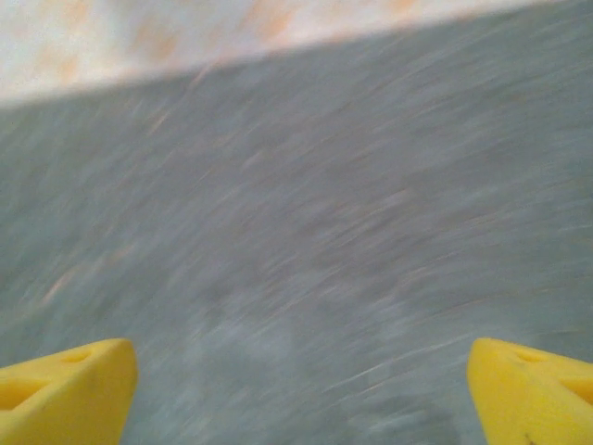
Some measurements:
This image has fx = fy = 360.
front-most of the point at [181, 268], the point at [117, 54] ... The point at [181, 268].
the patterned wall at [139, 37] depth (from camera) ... 42.2cm.
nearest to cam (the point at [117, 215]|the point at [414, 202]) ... The point at [414, 202].
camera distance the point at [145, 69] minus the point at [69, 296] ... 13.4cm.
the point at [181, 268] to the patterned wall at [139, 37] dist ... 29.3cm.
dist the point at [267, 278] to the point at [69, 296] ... 18.7cm.
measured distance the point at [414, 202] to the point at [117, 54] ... 39.9cm.
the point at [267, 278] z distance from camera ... 28.4cm.
